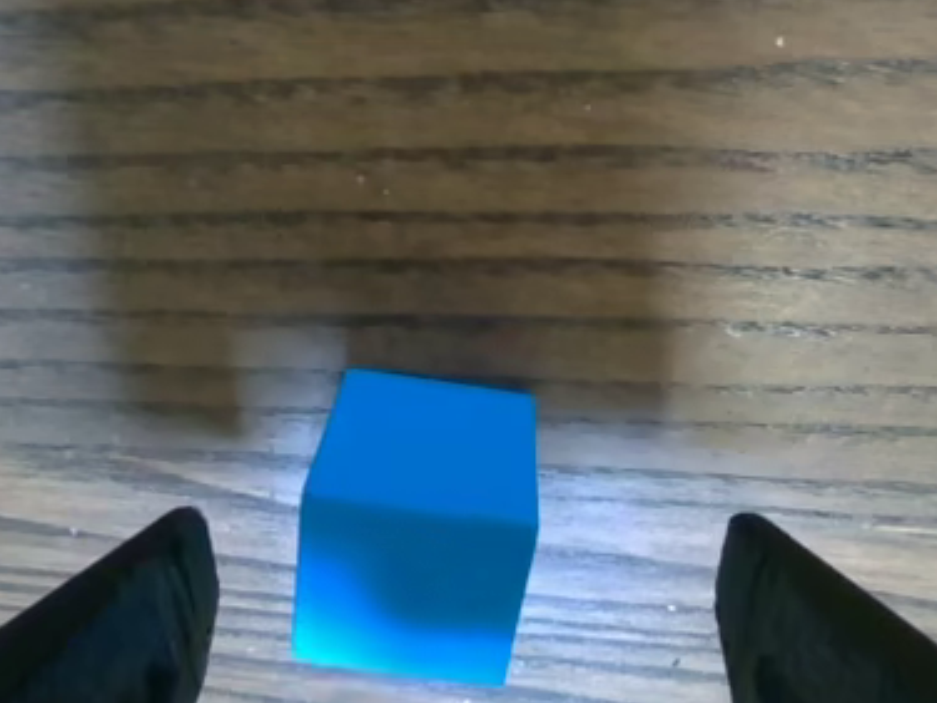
To center the blue cube @ [417, 524] on the tool axis, the gripper moves 6 mm to the left and 11 mm up.
